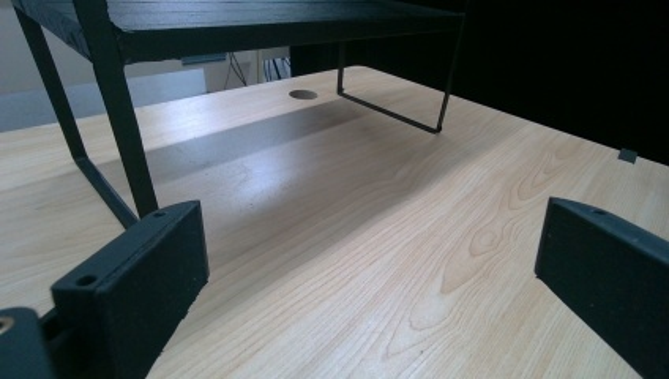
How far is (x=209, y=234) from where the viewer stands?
350 mm

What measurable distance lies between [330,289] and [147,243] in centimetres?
25.3

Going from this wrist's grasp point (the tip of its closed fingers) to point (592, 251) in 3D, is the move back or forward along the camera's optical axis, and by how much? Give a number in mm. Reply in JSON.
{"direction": "back", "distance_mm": 33}

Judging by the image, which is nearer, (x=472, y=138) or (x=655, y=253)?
(x=655, y=253)

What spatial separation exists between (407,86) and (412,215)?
22.85 inches

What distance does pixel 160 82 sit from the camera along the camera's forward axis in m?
1.617

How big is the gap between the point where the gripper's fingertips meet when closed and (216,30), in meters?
0.194

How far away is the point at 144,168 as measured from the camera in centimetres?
25.2

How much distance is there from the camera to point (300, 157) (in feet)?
1.680

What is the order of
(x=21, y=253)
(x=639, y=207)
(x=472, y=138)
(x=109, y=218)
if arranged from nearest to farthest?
(x=21, y=253) → (x=109, y=218) → (x=639, y=207) → (x=472, y=138)

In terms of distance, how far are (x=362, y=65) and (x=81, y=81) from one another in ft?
3.789

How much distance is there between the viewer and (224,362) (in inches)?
9.46

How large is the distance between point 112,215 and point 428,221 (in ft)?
1.146

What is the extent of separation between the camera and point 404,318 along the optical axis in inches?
11.32

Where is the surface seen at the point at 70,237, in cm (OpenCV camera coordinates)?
(-25.3, 4.7, 32.6)

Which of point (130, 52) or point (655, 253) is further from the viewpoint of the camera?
point (130, 52)

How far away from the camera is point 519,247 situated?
0.383 metres

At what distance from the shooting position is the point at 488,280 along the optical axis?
33.4 centimetres

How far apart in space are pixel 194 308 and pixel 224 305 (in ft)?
0.076

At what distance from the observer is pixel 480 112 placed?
77.6 cm

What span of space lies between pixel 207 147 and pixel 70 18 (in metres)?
0.301

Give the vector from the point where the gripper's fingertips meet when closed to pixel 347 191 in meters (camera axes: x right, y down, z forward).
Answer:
(0.009, -0.003, 0.331)

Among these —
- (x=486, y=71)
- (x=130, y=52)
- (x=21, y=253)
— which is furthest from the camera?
(x=486, y=71)

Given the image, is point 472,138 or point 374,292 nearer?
point 374,292

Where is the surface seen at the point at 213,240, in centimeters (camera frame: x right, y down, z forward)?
(-11.9, 5.2, 34.2)

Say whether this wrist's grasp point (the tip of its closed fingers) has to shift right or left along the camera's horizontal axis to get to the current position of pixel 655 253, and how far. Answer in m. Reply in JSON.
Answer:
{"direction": "right", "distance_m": 0.053}

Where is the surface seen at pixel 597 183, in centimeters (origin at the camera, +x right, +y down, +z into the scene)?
(41.7, -0.8, 53.4)
